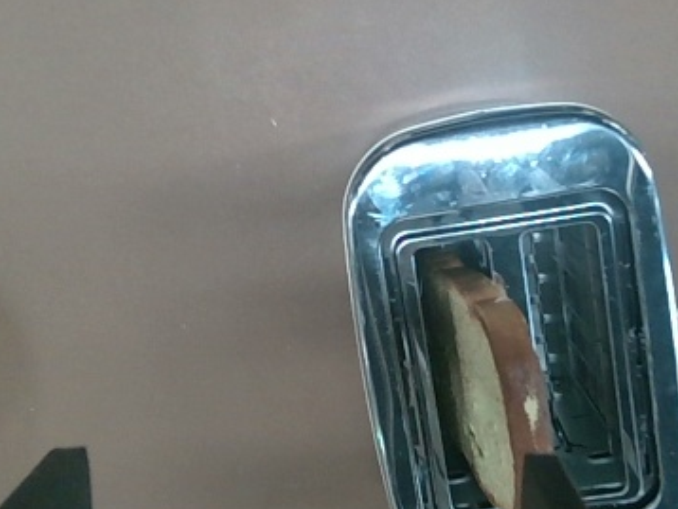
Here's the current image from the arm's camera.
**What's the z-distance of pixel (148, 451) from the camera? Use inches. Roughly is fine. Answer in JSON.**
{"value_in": 23}

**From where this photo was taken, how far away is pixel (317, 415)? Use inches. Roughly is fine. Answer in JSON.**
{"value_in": 22}

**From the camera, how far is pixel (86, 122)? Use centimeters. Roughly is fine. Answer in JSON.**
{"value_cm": 54}

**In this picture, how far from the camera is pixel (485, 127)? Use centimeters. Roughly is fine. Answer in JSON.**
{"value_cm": 34}

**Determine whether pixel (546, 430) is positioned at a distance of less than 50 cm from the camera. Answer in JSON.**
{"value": true}

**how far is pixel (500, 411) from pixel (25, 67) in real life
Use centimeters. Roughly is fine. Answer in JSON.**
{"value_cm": 42}

